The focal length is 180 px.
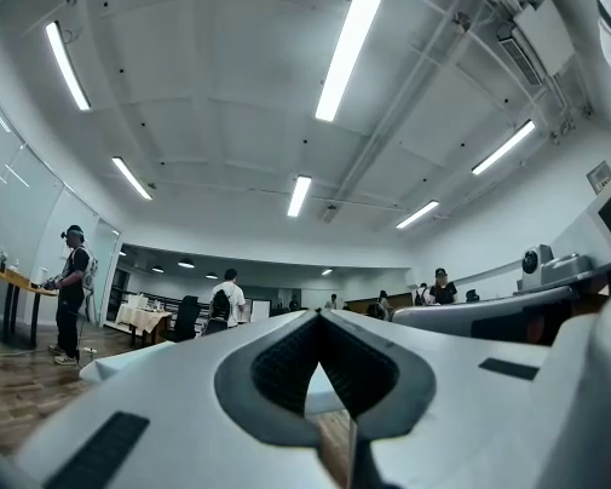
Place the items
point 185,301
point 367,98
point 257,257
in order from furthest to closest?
1. point 257,257
2. point 185,301
3. point 367,98

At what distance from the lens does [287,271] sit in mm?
5899

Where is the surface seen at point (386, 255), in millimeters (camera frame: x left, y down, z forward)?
(-2369, 371, 5096)

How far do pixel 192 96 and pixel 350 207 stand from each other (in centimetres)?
400.7

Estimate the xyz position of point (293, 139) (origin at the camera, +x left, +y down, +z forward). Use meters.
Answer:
(0.219, -1.764, 2.778)

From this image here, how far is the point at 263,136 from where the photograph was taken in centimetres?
275.0

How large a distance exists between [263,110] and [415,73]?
2.150 meters

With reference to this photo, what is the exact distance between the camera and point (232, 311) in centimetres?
267.9

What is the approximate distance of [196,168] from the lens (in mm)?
3490

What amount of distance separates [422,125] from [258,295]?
5722 mm

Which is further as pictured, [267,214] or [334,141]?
[267,214]

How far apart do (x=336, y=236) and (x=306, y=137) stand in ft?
9.373

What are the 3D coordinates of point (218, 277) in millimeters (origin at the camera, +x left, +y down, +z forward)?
(2851, 1131, 5743)

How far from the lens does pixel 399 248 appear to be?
528.7cm

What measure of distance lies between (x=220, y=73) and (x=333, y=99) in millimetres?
1718

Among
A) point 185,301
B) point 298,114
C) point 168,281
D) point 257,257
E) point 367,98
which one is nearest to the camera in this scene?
point 367,98

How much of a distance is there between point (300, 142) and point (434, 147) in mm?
2353

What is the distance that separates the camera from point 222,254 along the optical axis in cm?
414.9

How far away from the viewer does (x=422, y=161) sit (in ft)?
9.164

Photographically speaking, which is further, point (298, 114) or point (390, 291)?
point (390, 291)

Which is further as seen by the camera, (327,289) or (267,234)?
(327,289)

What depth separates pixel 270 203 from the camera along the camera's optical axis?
4704 millimetres

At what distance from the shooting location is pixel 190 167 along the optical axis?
3440 mm
